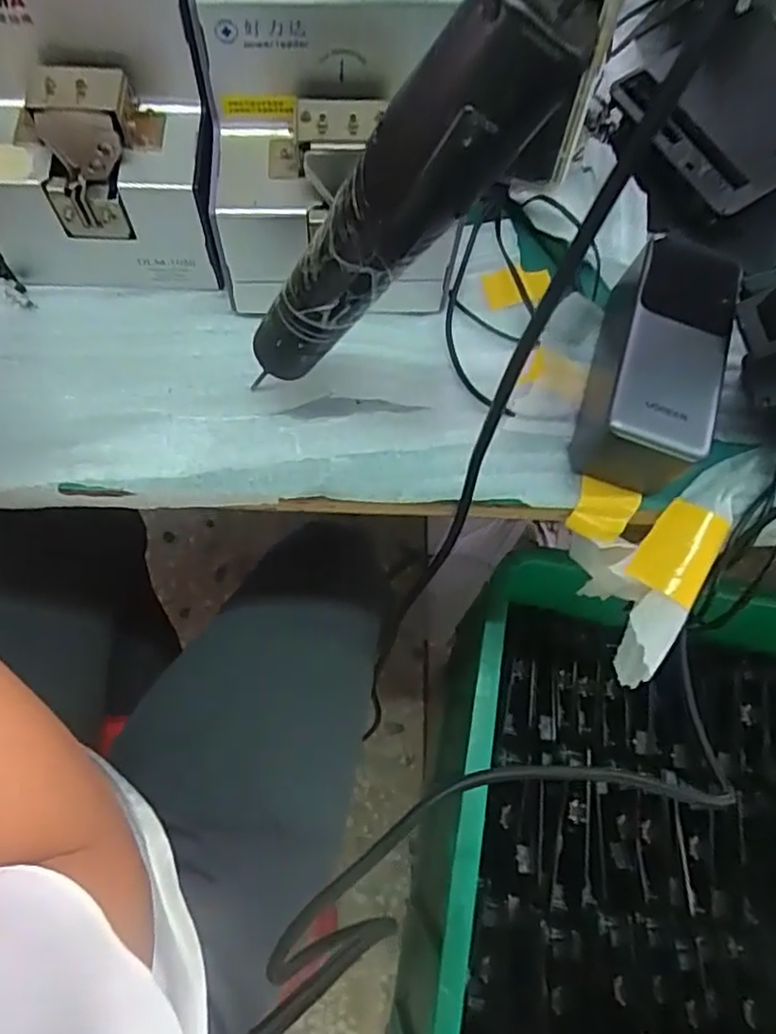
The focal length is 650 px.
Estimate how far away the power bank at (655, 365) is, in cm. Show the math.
Edge pixels: (693, 243), (628, 490)
Real size ≈ 13.8 cm
Apparent size = √((693 − 628)² + (490 − 243)²) = 255 px
Distance = focal length × real size / apparent size = 650 × 13.8 / 255 = 35.2 cm
